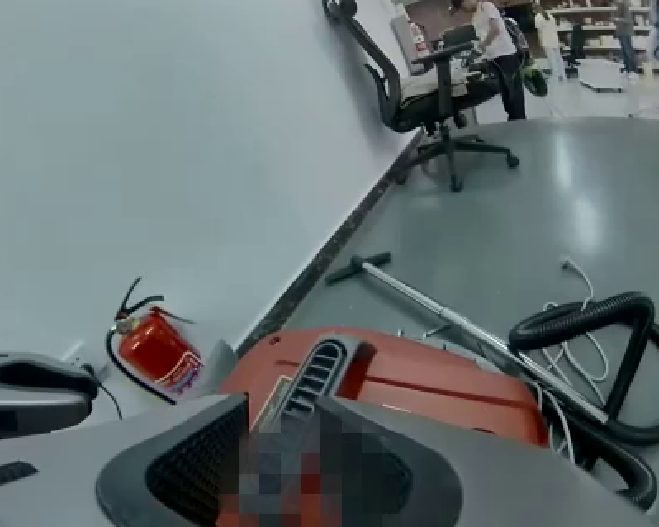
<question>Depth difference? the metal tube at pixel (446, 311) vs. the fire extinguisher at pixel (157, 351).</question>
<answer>18.9 centimeters</answer>
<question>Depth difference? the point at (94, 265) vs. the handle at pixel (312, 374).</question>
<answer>25.4 centimeters</answer>
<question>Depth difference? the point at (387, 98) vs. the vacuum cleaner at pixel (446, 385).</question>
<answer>102.1 centimeters</answer>
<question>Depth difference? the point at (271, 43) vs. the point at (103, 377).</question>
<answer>34.7 centimeters</answer>
